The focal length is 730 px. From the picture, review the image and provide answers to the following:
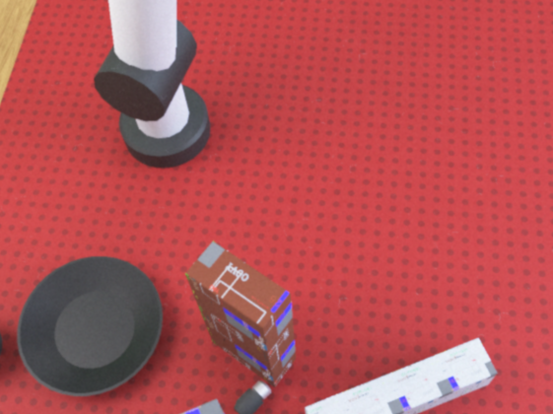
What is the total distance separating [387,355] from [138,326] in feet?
0.861

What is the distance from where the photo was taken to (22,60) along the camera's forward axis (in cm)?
96.0

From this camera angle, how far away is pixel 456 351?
2.315 feet

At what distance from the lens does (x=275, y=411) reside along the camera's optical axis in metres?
0.730

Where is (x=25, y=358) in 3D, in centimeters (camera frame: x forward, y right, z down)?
(74.4, -25.7, 15.5)

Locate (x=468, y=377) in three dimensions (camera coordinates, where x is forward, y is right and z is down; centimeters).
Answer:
(69.3, 18.2, 16.1)

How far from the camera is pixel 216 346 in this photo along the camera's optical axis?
764 mm

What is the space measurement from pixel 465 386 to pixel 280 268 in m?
0.230

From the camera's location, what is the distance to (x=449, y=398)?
71.6 centimetres

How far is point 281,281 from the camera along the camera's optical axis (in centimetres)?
79.5

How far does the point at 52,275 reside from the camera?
787mm

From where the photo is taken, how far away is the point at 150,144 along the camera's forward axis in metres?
0.846

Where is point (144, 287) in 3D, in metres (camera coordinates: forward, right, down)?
(0.780, -0.141, 0.086)

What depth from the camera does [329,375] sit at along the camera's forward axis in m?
0.744

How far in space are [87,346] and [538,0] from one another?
2.340 ft
